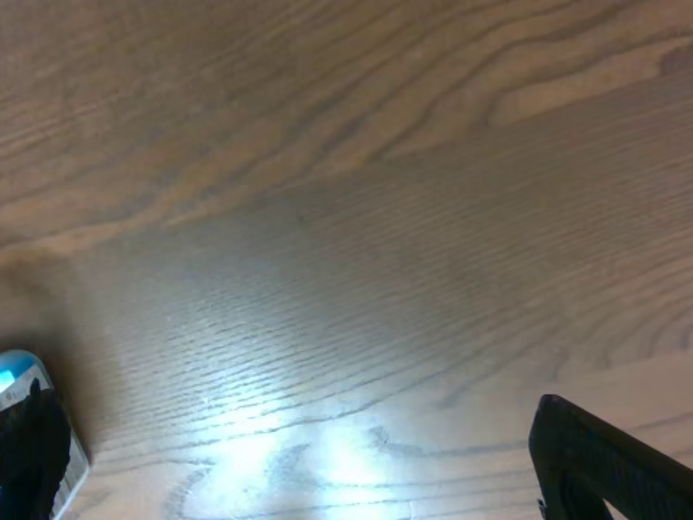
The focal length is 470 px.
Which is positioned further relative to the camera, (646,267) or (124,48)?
(646,267)

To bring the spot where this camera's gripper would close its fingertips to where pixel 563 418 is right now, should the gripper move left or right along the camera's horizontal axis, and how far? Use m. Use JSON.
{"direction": "right", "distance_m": 0.049}

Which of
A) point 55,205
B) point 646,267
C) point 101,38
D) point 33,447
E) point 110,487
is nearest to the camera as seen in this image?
point 33,447

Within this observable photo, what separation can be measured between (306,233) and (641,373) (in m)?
0.248

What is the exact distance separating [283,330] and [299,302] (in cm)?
2.3

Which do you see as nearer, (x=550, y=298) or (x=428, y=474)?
(x=550, y=298)

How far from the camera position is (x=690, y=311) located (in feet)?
1.084

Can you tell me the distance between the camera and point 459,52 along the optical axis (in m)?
0.287

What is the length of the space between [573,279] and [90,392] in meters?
0.346

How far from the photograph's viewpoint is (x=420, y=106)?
0.961ft

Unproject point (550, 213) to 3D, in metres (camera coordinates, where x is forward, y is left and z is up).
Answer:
(0.311, -0.129, 0.030)

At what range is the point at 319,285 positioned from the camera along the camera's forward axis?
12.40 inches

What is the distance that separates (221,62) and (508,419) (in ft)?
1.011

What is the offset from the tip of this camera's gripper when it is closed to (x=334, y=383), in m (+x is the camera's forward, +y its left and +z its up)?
(0.237, 0.000, -0.052)

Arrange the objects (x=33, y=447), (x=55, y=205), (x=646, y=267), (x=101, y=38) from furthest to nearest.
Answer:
(x=646, y=267) > (x=55, y=205) > (x=101, y=38) > (x=33, y=447)

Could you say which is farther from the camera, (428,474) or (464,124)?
(428,474)

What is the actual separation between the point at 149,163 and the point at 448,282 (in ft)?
0.691

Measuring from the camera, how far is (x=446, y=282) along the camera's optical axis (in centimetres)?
31.8

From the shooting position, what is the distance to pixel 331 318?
1.052 ft

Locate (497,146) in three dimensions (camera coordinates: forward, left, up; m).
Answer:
(0.301, -0.092, 0.070)

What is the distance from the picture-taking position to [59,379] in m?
0.322

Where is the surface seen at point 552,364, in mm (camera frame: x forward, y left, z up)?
(335, -139, -72)

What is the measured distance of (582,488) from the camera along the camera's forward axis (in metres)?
0.086

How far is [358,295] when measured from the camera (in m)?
0.318

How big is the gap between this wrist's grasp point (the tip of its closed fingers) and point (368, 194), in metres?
0.224

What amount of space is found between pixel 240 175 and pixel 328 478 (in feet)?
0.754

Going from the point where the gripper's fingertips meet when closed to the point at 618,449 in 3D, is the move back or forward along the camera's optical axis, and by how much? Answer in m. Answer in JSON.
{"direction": "back", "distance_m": 0.018}
